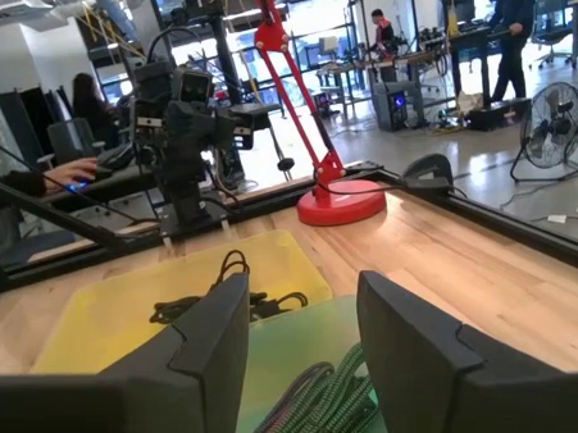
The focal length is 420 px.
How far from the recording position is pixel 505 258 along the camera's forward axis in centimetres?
46.4

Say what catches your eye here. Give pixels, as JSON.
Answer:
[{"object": "black cables", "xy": [176, 310]}]

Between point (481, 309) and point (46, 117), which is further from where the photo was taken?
point (46, 117)

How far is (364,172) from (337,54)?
465.3 centimetres

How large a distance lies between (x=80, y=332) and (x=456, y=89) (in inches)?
190.73

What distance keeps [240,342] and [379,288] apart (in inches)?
1.30

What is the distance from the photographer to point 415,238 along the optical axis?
0.552 meters

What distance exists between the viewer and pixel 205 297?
84mm

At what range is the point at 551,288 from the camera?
39.8 centimetres

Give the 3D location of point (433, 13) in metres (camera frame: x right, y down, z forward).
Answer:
(1.574, -2.218, 4.610)

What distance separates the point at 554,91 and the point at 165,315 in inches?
121.18

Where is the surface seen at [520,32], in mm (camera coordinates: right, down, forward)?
(2217, -1763, 4082)

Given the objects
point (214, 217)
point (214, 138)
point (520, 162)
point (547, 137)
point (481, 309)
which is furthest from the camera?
point (520, 162)

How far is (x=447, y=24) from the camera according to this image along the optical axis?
4253 mm

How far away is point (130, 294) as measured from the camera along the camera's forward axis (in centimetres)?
47.4

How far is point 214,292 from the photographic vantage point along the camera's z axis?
0.089m

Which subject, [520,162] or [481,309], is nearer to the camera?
[481,309]

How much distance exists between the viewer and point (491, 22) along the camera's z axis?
412.5 centimetres
